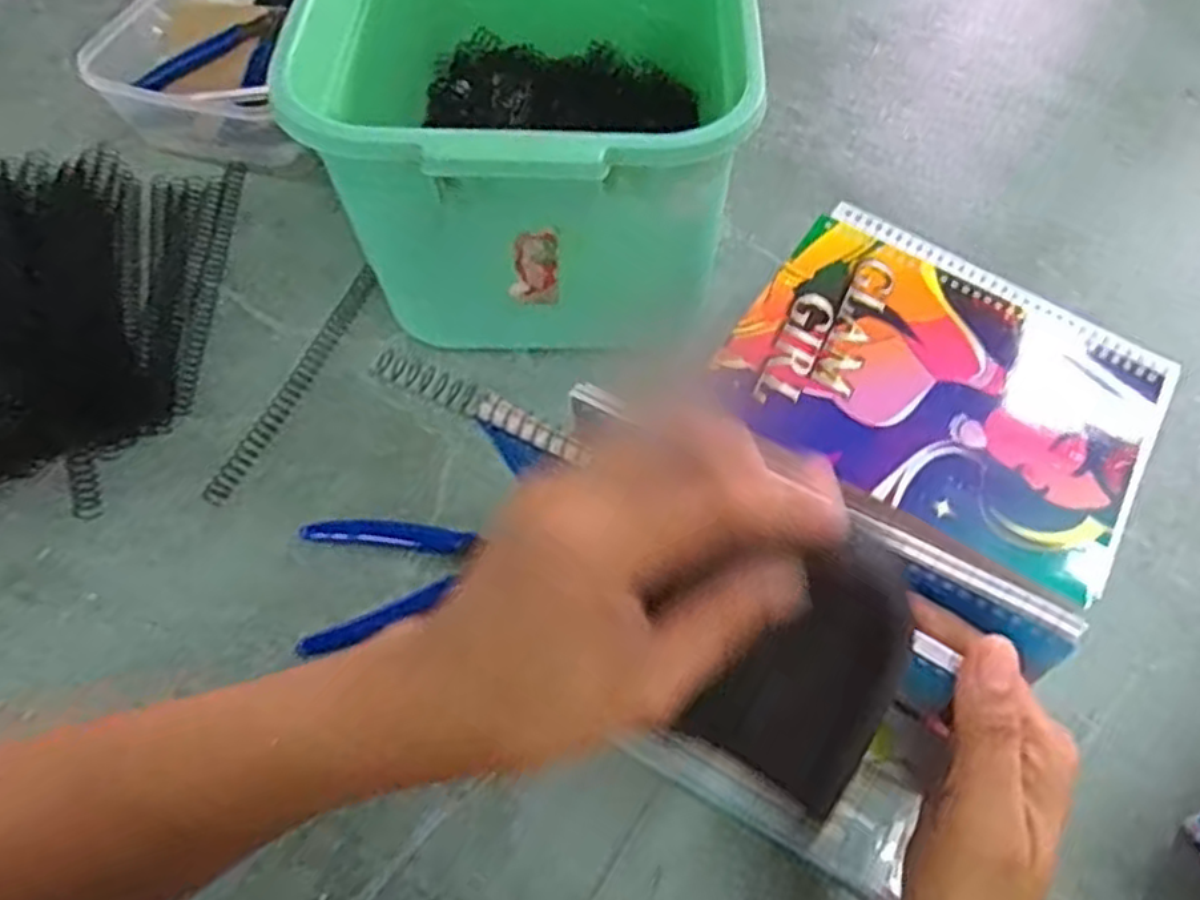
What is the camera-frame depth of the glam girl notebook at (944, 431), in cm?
42.4
